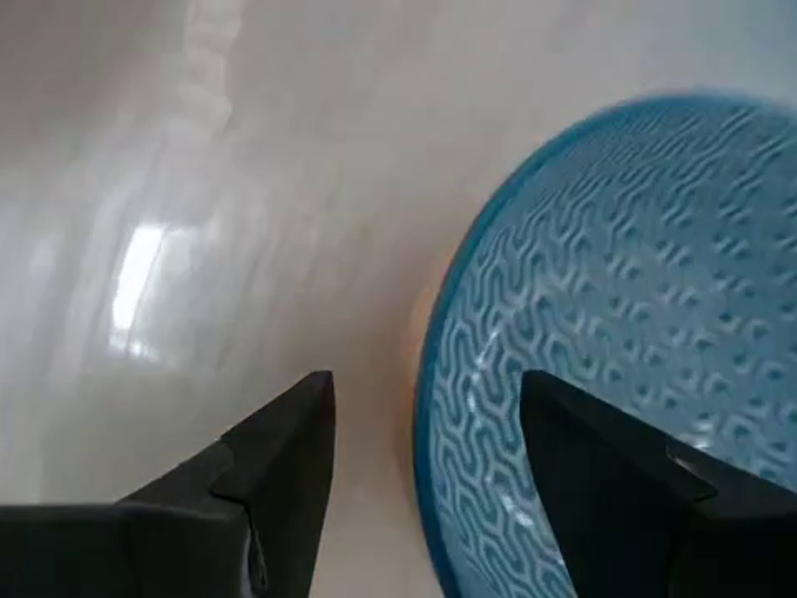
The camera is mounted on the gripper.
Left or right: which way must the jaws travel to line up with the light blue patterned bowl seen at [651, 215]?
right
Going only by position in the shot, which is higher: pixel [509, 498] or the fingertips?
the fingertips
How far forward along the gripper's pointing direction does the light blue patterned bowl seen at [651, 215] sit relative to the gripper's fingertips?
about 3.5 centimetres
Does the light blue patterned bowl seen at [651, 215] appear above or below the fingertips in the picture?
above
